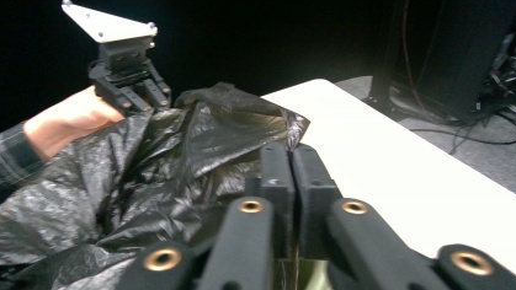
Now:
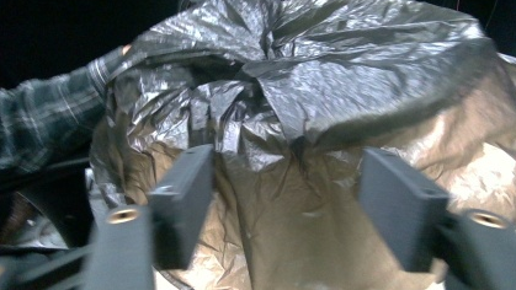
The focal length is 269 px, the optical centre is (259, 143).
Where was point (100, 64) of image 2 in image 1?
[6, 143]
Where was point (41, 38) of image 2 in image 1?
out of view
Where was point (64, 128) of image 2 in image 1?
out of view
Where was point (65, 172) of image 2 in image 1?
out of view
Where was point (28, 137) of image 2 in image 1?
out of view
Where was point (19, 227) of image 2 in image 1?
out of view
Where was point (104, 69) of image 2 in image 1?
[11, 149]
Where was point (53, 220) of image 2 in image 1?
out of view
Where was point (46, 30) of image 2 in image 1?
out of view
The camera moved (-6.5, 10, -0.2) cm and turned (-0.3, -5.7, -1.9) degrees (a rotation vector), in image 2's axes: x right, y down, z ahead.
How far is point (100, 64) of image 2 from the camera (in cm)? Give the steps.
Same point in image 1: (6, 143)
Lens distortion: small
Without the rotation = (6, 143) rotated by (0.3, 5.7, 1.9) degrees = (52, 134)
Parallax in y = 134 - 64 = 70 px
Pixels from centre = 134 - 143 = -9 px
Depth = (focal length · move down - pixels from centre · move ahead) / parallax = (269 · 10 - (-9) · (-0.2)) / 70 = (2690 - 1.8) / 70 = 2688.2 / 70 = 38.4 cm
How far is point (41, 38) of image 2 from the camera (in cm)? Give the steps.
Same point in image 1: out of view, so can't triangulate
Depth ≈ 100.2 cm
